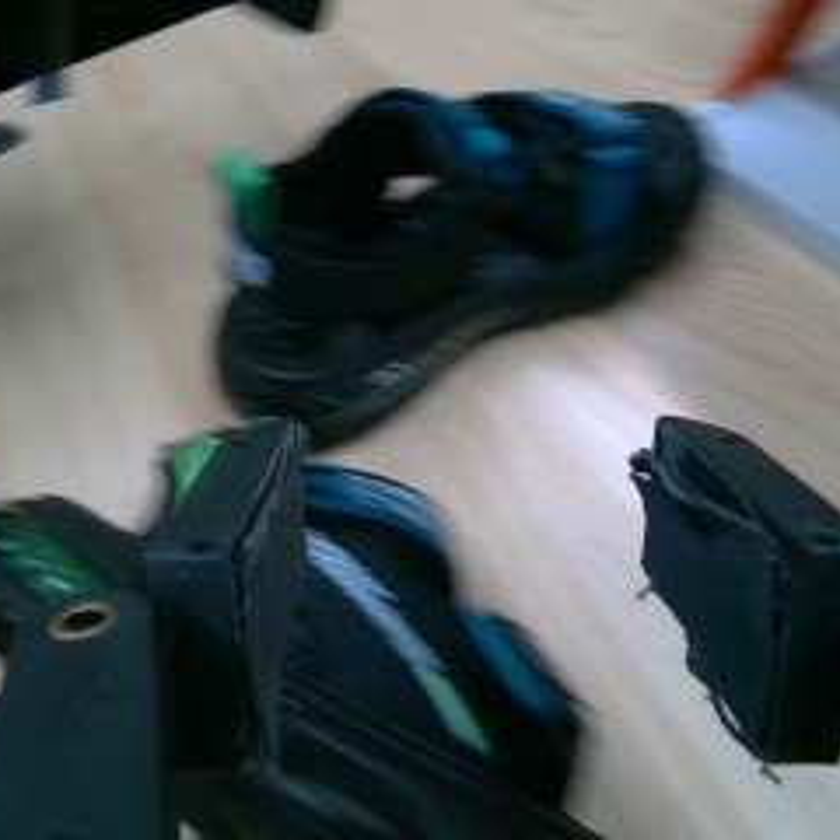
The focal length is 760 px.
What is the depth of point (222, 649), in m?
0.071
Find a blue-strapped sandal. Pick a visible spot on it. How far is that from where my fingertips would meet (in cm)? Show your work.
Where the fingertips would meet: pixel (471, 478), depth ≈ 11.2 cm
Blue-strapped sandal: pixel (470, 218), depth ≈ 22.0 cm
Forward = object depth − fingertip depth = 22.0 − 11.2 = 10.8 cm
Right of the fingertips ≈ 0.9 cm
Down from the fingertips ≈ -6.7 cm
Straight-line distance = √(forward² + right² + down²) = √(10.8² + 0.9² + (-6.7)²) = 12.7 cm
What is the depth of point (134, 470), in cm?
26.0
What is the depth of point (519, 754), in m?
0.139
